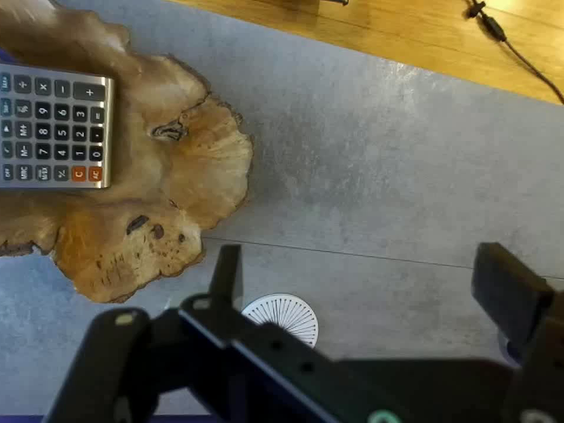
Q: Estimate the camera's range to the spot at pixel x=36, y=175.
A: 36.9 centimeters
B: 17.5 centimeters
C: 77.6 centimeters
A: A
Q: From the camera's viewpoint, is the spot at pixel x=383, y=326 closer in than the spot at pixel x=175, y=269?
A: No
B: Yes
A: A
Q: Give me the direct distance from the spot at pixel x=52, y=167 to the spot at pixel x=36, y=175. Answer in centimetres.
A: 1.4 centimeters
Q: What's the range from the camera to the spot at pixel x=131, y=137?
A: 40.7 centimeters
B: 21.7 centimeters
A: A
